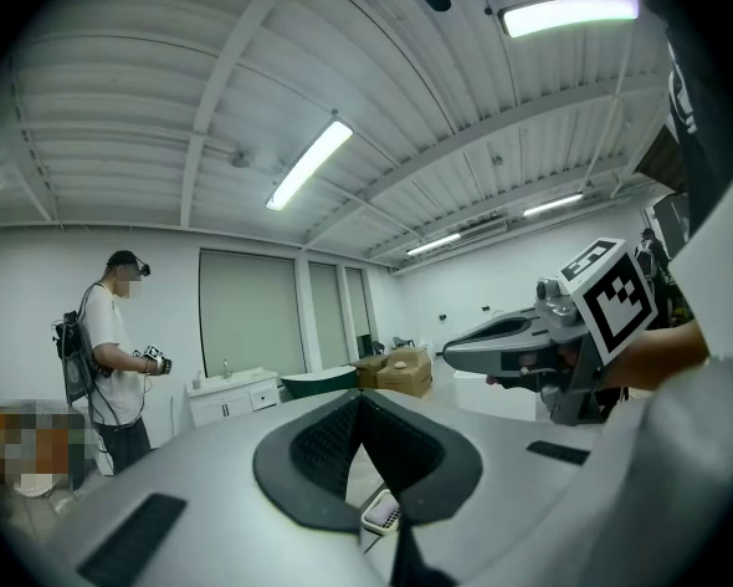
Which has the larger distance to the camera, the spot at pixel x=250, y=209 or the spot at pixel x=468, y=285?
The spot at pixel x=468, y=285.

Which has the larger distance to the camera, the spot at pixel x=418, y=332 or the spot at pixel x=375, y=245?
The spot at pixel x=418, y=332.

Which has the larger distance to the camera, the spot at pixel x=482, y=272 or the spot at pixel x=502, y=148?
The spot at pixel x=482, y=272.

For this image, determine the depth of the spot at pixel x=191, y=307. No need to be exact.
Approximately 1.9 metres.

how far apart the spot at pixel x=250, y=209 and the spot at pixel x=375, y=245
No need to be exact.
Approximately 2.8 metres.

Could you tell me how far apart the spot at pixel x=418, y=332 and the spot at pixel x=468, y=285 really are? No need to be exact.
Approximately 2.0 metres.

